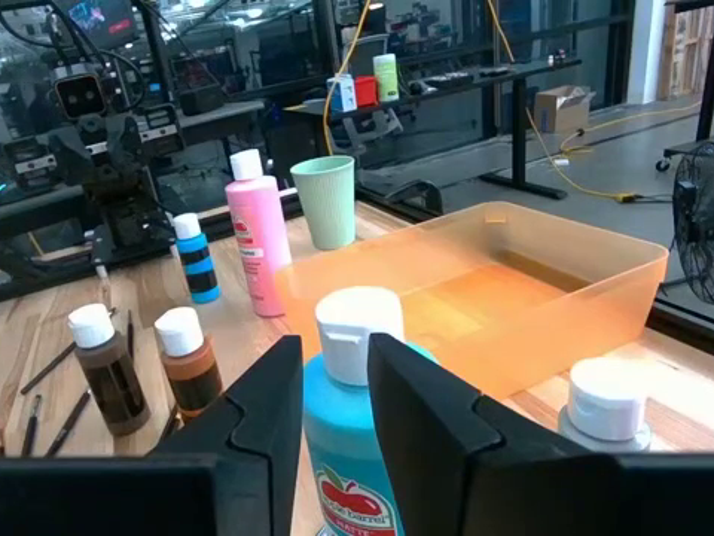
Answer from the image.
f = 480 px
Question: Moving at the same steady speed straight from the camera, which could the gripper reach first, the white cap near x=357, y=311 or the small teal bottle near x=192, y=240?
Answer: The white cap.

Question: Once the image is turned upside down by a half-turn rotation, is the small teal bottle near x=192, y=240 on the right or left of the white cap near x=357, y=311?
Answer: Right.

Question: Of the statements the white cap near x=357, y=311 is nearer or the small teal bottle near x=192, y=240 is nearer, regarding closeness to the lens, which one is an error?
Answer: The small teal bottle is nearer.

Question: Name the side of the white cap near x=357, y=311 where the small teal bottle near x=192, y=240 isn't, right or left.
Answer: Right.

